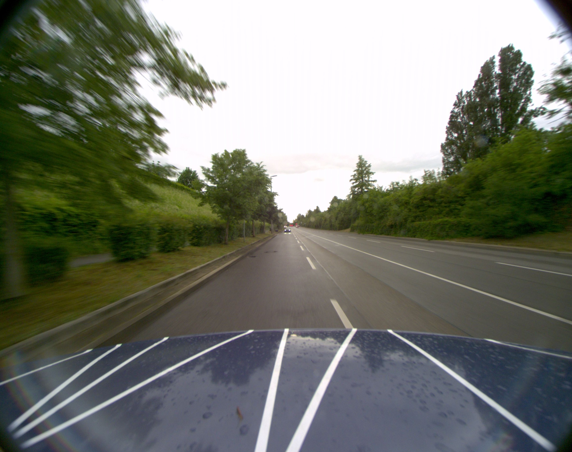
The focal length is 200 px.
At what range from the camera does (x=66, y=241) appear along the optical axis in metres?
7.24

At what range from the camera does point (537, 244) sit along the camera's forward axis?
985cm

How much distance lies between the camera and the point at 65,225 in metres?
7.19

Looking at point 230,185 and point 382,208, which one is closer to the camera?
point 230,185

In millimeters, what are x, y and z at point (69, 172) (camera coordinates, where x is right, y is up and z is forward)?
(-2453, 628, 2266)

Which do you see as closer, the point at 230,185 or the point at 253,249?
the point at 230,185

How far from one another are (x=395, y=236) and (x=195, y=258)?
19.7m

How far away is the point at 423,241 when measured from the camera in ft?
54.0

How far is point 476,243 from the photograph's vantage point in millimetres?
12711

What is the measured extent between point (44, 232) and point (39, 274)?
417 centimetres

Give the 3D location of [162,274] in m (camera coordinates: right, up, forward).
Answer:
(-3.51, -1.31, 5.63)

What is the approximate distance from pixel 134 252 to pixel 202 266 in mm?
1989

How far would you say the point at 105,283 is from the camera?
474cm

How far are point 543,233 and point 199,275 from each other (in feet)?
54.8

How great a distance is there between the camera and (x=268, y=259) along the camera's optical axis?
34.5ft

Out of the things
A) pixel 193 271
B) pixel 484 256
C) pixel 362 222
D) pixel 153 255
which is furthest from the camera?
pixel 362 222

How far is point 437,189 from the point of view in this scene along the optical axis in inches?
687

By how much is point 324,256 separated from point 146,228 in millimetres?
8143

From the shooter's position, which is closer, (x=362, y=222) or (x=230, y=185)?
(x=230, y=185)

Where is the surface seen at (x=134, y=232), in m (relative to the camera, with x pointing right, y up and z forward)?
(-4.41, -0.12, 5.82)

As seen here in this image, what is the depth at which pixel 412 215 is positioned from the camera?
1925 centimetres

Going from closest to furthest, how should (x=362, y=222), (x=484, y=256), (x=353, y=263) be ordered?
1. (x=353, y=263)
2. (x=484, y=256)
3. (x=362, y=222)

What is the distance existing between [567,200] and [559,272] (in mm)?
6807
